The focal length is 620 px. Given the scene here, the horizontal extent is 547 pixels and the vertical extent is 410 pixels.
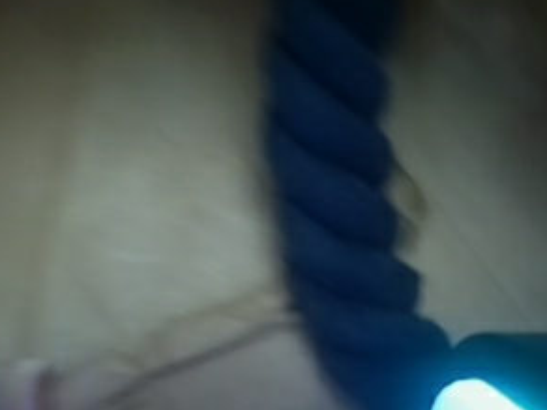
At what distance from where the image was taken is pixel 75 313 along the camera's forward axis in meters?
0.104

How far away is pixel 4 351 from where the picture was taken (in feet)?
0.329

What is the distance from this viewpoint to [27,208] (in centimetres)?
10.6

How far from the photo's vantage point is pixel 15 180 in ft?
0.350

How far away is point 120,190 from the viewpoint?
111mm

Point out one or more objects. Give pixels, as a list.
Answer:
- dark blue twisted rope (340, 152)
